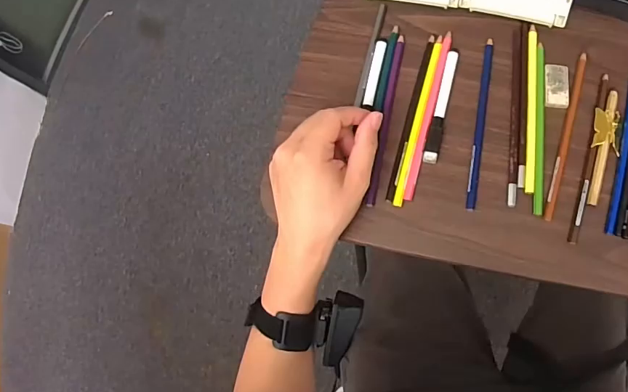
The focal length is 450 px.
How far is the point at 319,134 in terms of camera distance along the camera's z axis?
0.339 metres

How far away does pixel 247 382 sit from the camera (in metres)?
0.390

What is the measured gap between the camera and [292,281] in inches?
14.76

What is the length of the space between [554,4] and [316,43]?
0.781 feet

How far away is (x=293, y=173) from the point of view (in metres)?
0.347

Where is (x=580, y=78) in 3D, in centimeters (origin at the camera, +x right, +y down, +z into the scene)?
(23.6, -11.3, 34.6)

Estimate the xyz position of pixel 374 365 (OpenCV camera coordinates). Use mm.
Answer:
(68, 212, 529)

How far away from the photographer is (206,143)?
1.328m

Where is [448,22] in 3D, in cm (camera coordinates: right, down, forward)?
(12.1, -17.1, 39.8)

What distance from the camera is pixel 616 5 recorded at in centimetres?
35.0

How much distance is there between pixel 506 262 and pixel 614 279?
0.320ft

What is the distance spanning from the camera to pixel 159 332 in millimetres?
1256

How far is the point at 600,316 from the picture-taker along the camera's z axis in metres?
0.483

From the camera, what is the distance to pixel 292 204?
0.357 m
